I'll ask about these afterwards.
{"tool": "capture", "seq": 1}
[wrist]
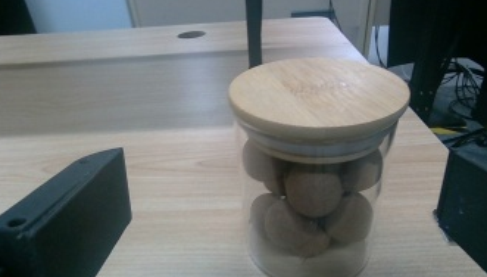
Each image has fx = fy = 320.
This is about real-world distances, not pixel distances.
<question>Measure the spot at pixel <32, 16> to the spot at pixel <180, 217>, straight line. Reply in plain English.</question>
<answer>About 1912 millimeters.</answer>
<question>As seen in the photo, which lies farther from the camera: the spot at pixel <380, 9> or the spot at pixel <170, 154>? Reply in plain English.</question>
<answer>The spot at pixel <380, 9> is the farther one.</answer>
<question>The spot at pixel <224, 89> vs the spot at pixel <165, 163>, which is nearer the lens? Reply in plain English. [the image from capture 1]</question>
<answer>The spot at pixel <165, 163> is nearer.</answer>
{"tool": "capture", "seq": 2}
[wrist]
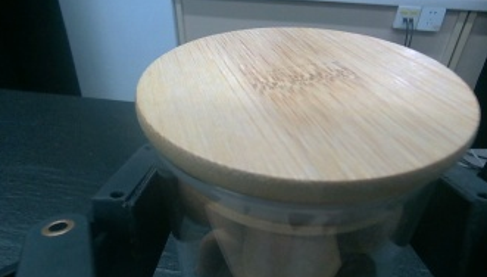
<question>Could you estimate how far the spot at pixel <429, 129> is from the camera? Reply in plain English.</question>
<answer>I'd say 59 millimeters.</answer>
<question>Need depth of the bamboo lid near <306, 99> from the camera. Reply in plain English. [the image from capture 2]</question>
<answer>Looks like 69 millimeters.</answer>
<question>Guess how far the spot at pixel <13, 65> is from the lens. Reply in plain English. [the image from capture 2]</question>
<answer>The camera is 1450 millimeters from the spot at pixel <13, 65>.</answer>
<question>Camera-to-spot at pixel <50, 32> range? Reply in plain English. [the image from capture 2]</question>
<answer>Estimated at 1360 millimeters.</answer>
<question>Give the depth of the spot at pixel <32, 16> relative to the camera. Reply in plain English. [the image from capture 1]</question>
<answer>Somewhere near 1646 millimeters.</answer>
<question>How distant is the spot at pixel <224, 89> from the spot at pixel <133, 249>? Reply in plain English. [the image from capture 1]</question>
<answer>198 millimeters or so.</answer>
